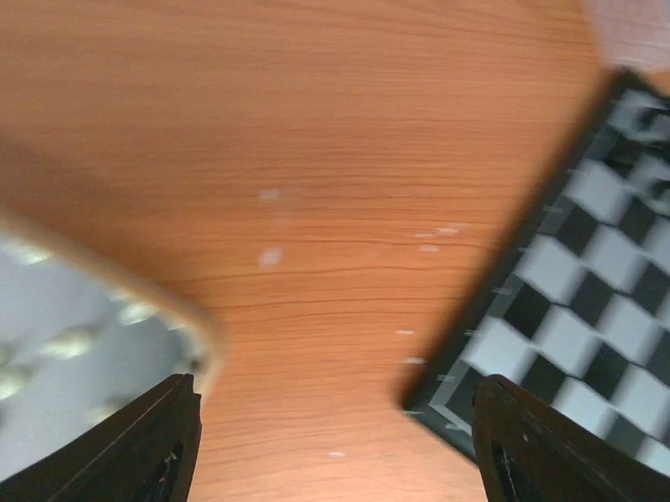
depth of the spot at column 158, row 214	242 mm
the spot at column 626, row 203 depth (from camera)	268 mm
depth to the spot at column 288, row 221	252 mm
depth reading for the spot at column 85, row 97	245 mm
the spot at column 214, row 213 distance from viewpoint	247 mm
